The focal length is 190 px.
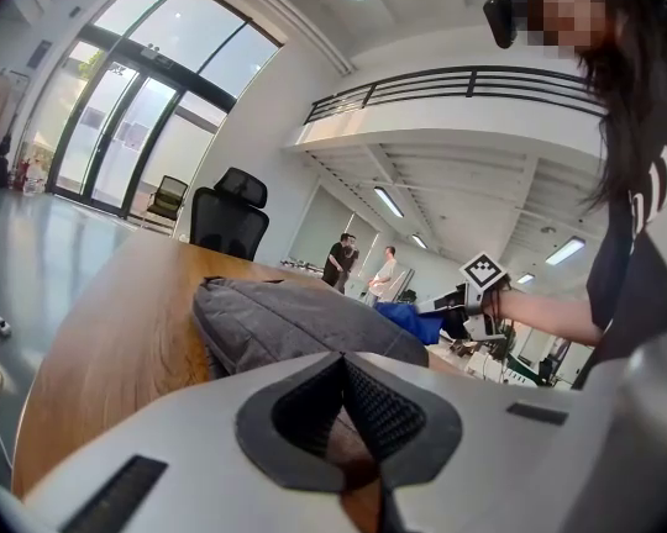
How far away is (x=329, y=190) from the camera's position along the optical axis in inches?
172.54

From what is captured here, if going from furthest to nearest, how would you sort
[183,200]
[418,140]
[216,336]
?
[183,200] → [418,140] → [216,336]

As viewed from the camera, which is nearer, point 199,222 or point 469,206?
point 199,222

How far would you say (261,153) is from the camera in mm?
3099

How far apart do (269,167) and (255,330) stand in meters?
3.893

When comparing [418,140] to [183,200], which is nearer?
[418,140]

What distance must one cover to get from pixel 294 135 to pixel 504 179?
3.511m

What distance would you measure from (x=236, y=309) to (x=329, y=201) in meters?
4.673

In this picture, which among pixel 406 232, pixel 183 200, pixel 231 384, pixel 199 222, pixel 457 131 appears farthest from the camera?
pixel 406 232

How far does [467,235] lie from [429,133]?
3.190 metres

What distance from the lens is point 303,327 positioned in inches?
8.12

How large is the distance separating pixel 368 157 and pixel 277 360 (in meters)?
3.366

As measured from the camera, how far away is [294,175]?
3.703 metres

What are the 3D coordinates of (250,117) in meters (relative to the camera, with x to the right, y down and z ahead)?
(-1.551, -2.704, 2.692)

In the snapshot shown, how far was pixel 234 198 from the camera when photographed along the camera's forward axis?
1053 millimetres

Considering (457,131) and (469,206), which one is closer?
(457,131)

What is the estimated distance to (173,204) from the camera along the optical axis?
2506 mm

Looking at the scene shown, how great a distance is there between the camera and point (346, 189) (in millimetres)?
4670

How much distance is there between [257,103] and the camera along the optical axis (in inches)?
104.04

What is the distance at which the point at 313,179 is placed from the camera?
158.61 inches

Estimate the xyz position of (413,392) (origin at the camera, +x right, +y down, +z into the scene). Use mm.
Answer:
(30, 50, 62)

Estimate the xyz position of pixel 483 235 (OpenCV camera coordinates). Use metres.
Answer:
(3.165, -0.644, 3.253)

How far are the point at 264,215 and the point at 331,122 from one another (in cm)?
219.6
